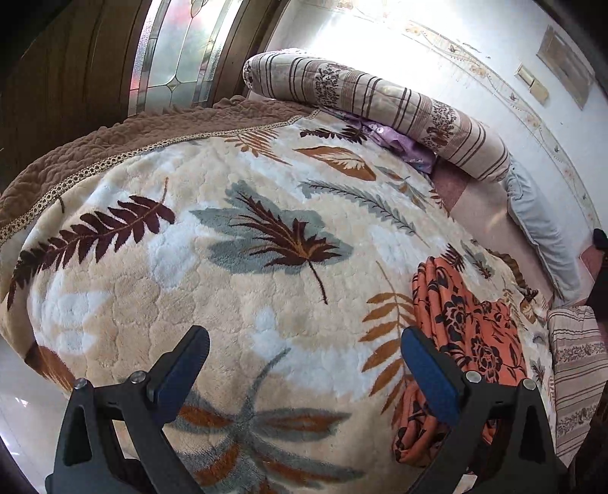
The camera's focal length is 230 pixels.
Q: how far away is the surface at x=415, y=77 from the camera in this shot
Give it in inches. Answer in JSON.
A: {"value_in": 23.8}
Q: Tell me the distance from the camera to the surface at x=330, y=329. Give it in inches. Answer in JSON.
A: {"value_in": 7.0}
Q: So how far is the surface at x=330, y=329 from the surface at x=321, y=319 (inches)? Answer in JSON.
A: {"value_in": 0.4}
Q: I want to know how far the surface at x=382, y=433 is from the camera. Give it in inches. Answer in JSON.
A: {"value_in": 5.2}
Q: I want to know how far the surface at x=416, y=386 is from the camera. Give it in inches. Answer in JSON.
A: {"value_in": 6.3}
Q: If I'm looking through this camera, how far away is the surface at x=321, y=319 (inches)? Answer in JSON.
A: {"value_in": 7.1}
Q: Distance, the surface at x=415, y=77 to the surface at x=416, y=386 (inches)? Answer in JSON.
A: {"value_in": 38.5}
